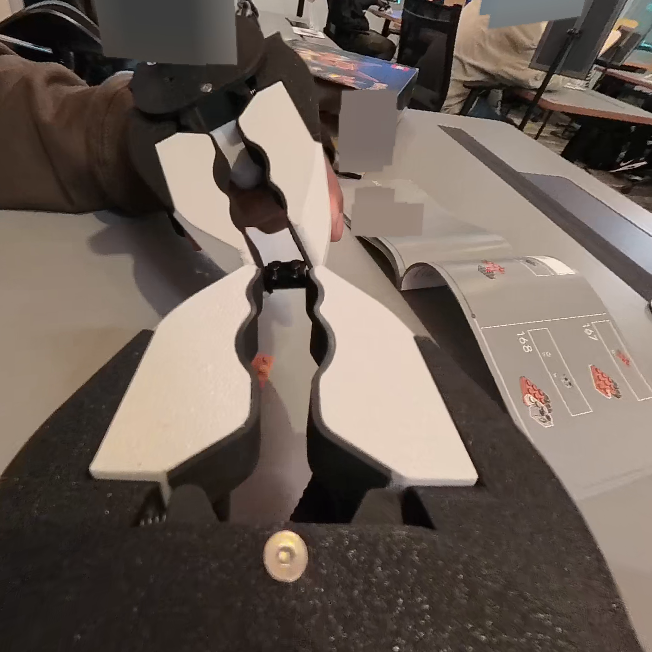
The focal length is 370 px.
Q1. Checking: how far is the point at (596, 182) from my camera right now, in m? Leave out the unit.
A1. 0.613

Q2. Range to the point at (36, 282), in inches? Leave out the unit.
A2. 8.9

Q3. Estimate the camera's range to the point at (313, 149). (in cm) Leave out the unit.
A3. 15.2

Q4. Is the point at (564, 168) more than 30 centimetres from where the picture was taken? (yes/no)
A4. Yes.

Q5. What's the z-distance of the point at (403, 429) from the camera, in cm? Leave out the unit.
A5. 7.6

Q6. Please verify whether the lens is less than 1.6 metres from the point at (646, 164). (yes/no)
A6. No.

